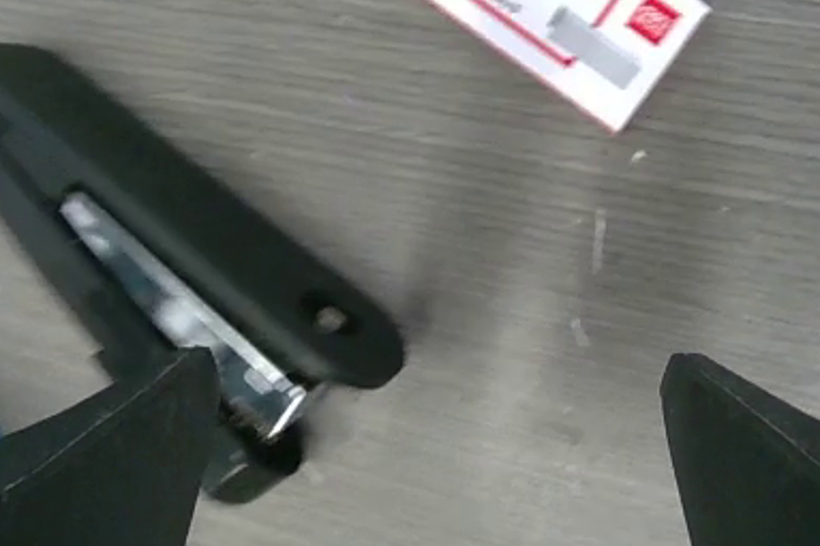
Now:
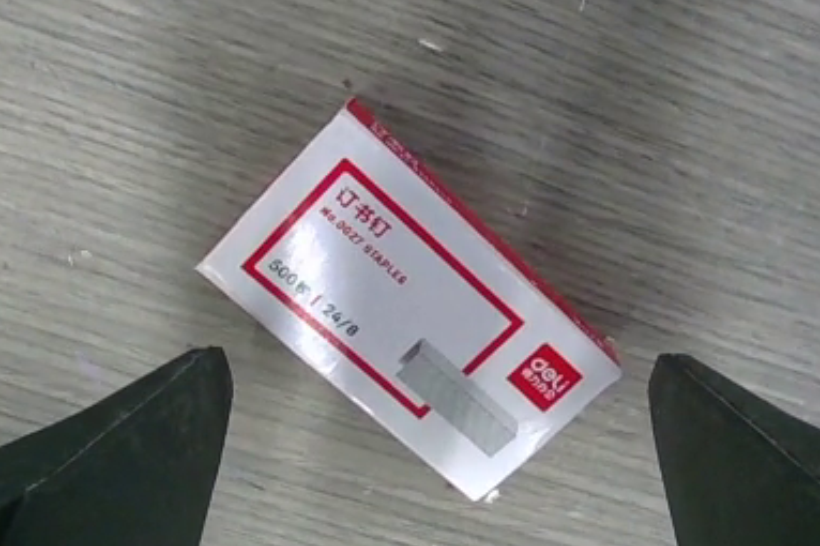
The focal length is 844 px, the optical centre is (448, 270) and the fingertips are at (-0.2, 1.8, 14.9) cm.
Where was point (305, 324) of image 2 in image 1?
[484, 10]
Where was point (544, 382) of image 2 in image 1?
[654, 23]
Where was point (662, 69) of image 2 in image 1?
out of view
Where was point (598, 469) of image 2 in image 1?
[719, 120]
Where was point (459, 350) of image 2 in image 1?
[589, 10]
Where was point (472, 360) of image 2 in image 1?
[599, 16]
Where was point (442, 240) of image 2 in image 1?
out of view
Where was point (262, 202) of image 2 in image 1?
out of view
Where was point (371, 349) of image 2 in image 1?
[530, 20]
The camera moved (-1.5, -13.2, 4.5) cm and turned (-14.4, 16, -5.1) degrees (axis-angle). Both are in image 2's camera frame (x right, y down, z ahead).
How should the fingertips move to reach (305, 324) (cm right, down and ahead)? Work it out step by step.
Match in image 1: (484, 10)
Lens distortion: small
With the camera's turn undone = (484, 10) rotated by (14.4, -16, 5.1) degrees = (271, -266)
Parallax in y = -266 - 324 = -590 px
Pixels from centre = -266 - 270 = -536 px
Depth = (focal length * move down - pixels from centre * move ahead) / parallax = (844 * (-13.2) - (-536) * 4.5) / (-590) = (-11140.8 - (-2412)) / (-590) = -8728.8 / (-590) = 14.8 cm
Right of the camera = (x - centre x) * depth / focal length = (305 - 448) * 14.8 / 844 = -2.5 cm
Down from the camera = (y - centre y) * depth / focal length = (324 - 270) * 14.8 / 844 = 0.9 cm
Offset = (right, down, depth) - fingertips = (-2.5, 0.9, 14.8) - (-0.2, 1.8, 14.9) = (-2.3, -0.9, -0.1) cm
If I closed now, would that point be between the fingertips? maybe
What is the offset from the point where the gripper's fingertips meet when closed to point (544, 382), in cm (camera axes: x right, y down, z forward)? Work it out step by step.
Match in image 1: (654, 23)
Lens distortion: small
With the camera's turn undone = (654, 23) rotated by (14.4, -16, 5.1) degrees = (455, -208)
Parallax in y = -208 - 382 = -590 px
Pixels from centre = -208 - 270 = -478 px
Depth = (focal length * move down - pixels from centre * move ahead) / parallax = (844 * (-13.2) - (-478) * 4.5) / (-590) = (-11140.8 - (-2151)) / (-590) = -8989.8 / (-590) = 15.2 cm
Right of the camera = (x - centre x) * depth / focal length = (544 - 448) * 15.2 / 844 = 1.7 cm
Down from the camera = (y - centre y) * depth / focal length = (382 - 270) * 15.2 / 844 = 2.0 cm
Offset = (right, down, depth) - fingertips = (1.7, 2.0, 15.2) - (-0.2, 1.8, 14.9) = (1.9, 0.2, 0.3) cm
If I closed now, would that point be between the fingertips? yes
